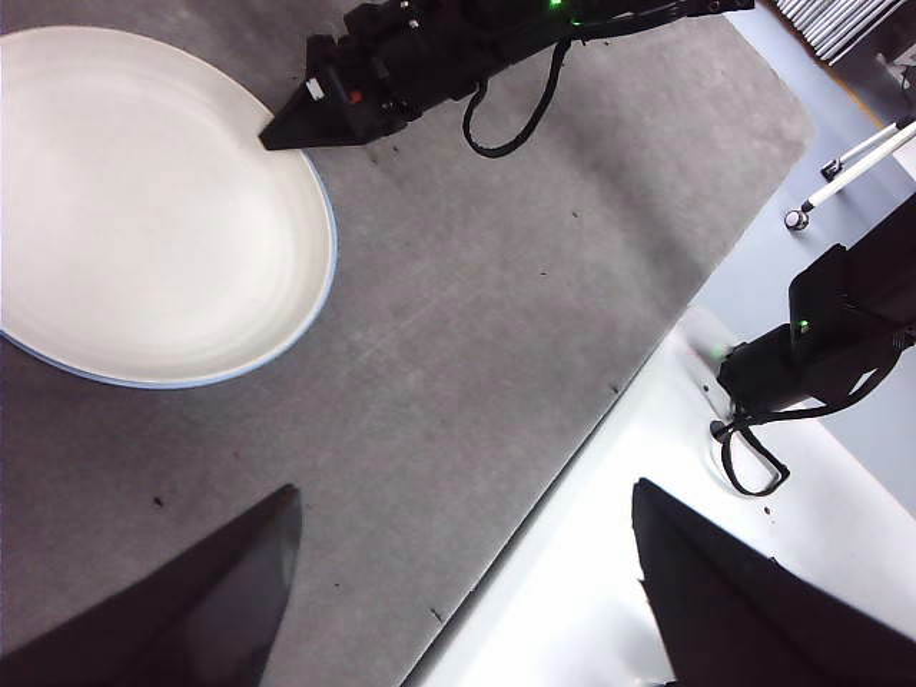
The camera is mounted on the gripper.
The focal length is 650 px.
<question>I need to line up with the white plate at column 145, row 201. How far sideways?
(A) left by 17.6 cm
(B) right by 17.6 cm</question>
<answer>A</answer>
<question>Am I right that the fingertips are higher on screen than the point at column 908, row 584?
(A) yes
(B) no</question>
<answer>A</answer>
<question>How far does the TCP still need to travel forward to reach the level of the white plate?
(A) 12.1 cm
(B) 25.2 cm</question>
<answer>B</answer>
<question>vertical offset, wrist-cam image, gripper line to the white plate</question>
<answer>up by 2.0 cm</answer>
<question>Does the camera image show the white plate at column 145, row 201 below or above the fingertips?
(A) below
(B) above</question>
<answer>B</answer>
